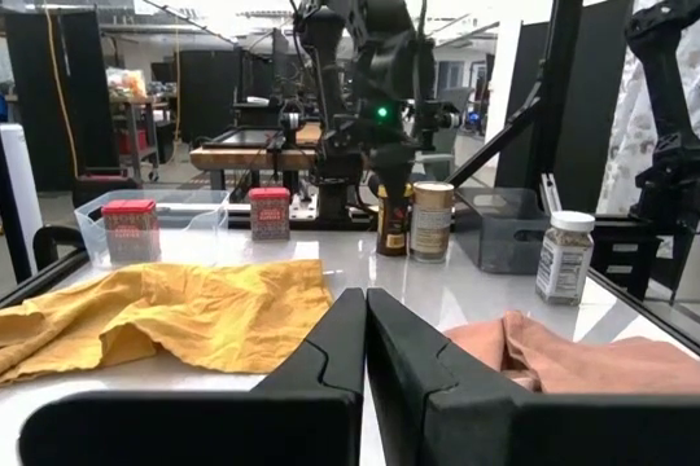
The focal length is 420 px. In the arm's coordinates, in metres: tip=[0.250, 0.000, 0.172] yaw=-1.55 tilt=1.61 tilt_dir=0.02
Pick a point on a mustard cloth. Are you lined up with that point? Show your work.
Mustard cloth: pixel (230, 317)
Where the gripper would land if it went straight down: below the image
Gap right in the image ≈ -0.120 m
Gap up in the image ≈ 0.306 m
Image right, in the arm's axes = (cos(yaw), sin(yaw)) = (cos(-1.55), sin(-1.55)) = (0.021, -1.000)
Image up, in the arm's axes = (-sin(yaw), cos(yaw)) = (1.000, 0.021)
Move = gap right · image right + gap up · image up = -0.120 · (0.021, -1.000) + 0.306 · (1.000, 0.021) = (0.303, 0.126) m
New position = tip + move = (0.250, 0.000) + (0.303, 0.126) = (0.553, 0.126) m
Distance to move = √(0.303² + 0.126²) = 0.328 m
Lined up (within 0.02 m)? 0.328 ≥ 0.02, so no
